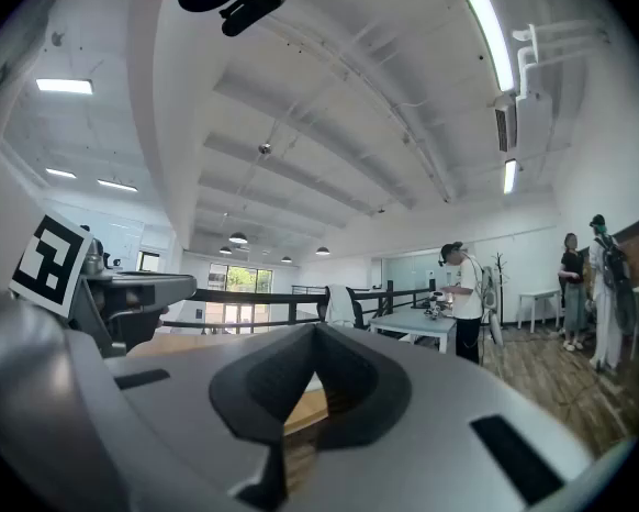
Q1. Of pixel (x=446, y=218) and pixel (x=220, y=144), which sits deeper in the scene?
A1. It's pixel (x=446, y=218).

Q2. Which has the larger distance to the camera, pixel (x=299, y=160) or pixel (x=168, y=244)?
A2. Pixel (x=168, y=244).

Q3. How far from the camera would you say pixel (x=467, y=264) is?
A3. 1.28 metres.

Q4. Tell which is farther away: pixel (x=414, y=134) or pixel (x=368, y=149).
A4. Pixel (x=368, y=149) is further.

